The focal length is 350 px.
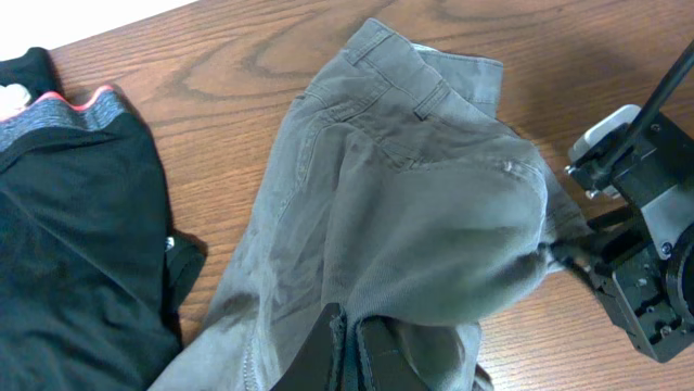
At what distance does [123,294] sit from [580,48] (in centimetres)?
48.5

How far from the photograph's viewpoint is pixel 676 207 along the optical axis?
7.31 inches

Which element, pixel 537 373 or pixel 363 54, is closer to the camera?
pixel 537 373

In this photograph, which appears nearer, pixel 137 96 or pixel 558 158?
pixel 558 158

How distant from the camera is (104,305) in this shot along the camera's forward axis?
315 mm

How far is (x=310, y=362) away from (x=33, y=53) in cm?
52.9

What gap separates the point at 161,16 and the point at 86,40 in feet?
0.32

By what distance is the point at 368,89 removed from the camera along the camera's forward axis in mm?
336

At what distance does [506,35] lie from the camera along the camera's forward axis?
1.128ft

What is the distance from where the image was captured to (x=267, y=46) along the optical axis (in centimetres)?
37.7

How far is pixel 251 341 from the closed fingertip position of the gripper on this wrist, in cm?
23.5

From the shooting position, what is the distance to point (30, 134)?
0.33 m

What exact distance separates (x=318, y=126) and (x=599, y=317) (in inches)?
11.51

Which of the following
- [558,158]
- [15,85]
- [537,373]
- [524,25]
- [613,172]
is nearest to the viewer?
[613,172]

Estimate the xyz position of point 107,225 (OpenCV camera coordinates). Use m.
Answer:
(-0.229, 0.027, 0.330)

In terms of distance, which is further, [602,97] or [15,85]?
[15,85]

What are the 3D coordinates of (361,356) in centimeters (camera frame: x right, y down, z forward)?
(0.2, 3.1, 6.7)

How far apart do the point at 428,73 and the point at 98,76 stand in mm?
370

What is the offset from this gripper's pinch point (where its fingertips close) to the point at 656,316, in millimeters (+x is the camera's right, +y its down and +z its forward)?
(173, 34, 101)

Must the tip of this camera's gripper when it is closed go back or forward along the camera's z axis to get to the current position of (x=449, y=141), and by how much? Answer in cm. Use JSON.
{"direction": "forward", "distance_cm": 21.0}

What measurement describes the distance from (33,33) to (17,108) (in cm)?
9.4

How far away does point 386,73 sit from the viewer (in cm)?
33.6

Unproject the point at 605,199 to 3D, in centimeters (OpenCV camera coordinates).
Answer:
(22.4, 0.3, 30.5)

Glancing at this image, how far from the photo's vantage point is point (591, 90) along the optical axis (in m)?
0.32

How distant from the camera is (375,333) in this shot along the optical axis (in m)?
0.07

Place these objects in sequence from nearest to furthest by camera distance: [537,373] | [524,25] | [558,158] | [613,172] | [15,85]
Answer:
[613,172] < [537,373] < [558,158] < [524,25] < [15,85]

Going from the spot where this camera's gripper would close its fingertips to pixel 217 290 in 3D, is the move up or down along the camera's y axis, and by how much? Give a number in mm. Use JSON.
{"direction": "down", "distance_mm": 56}
